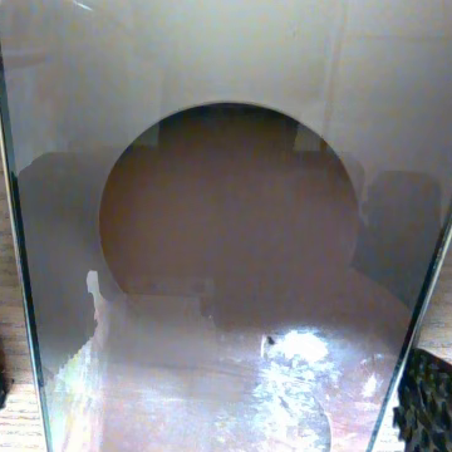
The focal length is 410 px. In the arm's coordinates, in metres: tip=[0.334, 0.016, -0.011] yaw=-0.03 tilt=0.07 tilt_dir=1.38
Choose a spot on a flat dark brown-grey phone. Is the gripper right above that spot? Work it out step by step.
Flat dark brown-grey phone: at (229, 276)
Going straight down, the gripper lands at: (202, 370)
Error right in the picture ≈ 0.005 m
Error up in the picture ≈ 0.027 m
Picture right, in the arm's axes = (cos(yaw), sin(yaw)) = (cos(-0.03), sin(-0.03)) = (1.000, -0.030)
Picture up, in the arm's axes = (-sin(yaw), cos(yaw)) = (0.030, 1.000)
Move = error right · picture right + error up · picture up = 0.005 · (1.000, -0.030) + 0.027 · (0.030, 1.000) = (0.006, 0.027) m
New position = tip + move = (0.334, 0.016) + (0.006, 0.027) = (0.340, 0.043) m
Length of the move = √(0.006² + 0.027²) = 0.028 m
Lined up (within 0.02 m)? 0.028 ≥ 0.02, so no
